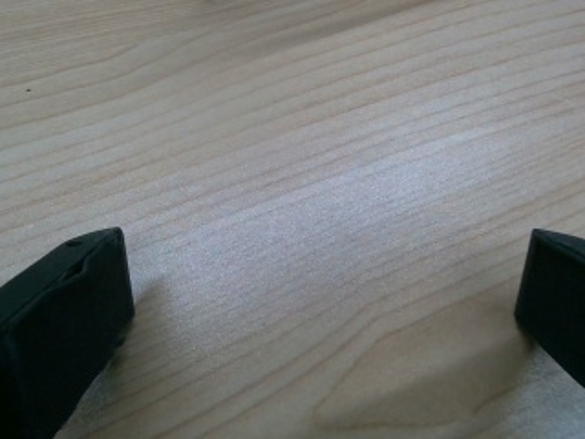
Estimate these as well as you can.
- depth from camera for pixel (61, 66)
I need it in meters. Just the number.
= 0.132
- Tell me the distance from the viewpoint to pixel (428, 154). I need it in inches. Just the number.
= 4.8
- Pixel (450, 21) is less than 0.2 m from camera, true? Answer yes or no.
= yes
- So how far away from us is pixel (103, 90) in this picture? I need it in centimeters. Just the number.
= 12.8
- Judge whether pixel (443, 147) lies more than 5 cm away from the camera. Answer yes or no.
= yes
